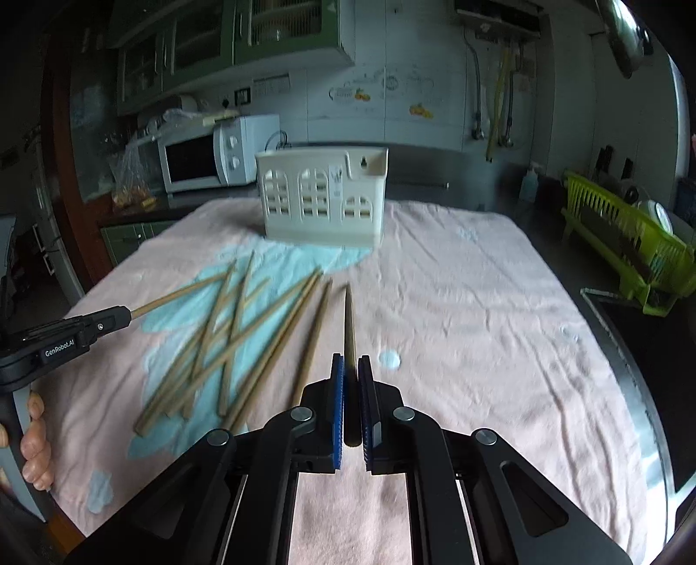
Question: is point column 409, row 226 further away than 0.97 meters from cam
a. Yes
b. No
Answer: b. No

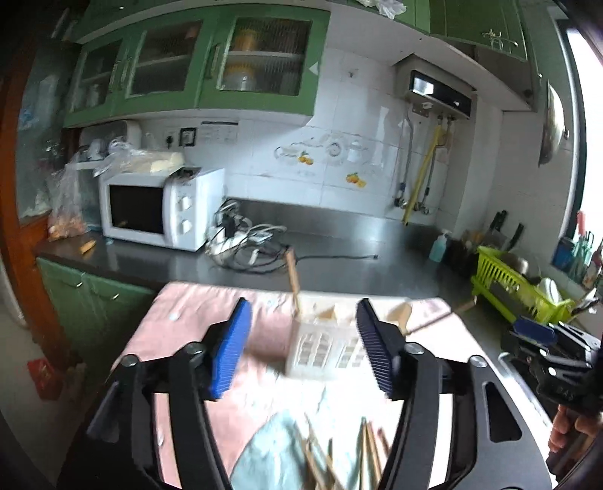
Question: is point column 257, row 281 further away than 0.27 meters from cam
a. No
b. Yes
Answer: b. Yes

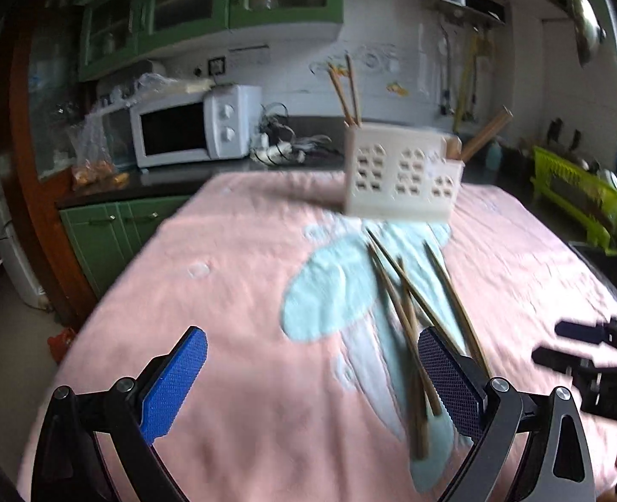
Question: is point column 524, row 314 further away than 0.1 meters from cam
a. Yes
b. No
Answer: a. Yes

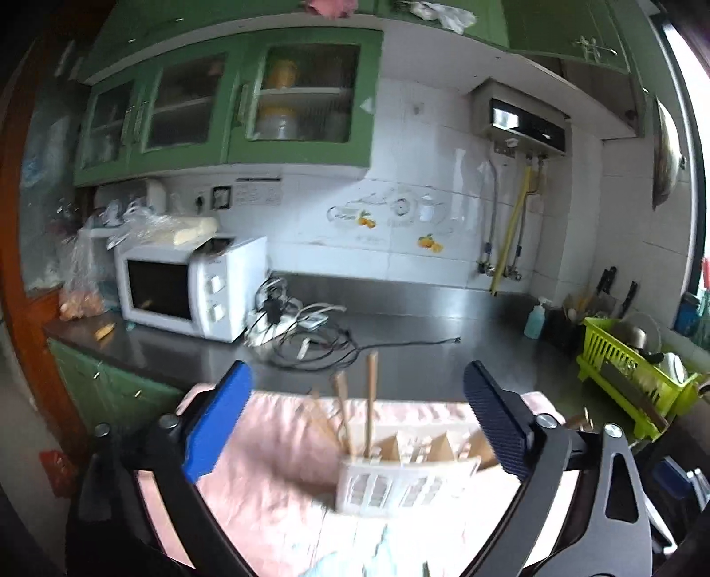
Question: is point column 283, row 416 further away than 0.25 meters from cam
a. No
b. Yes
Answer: b. Yes

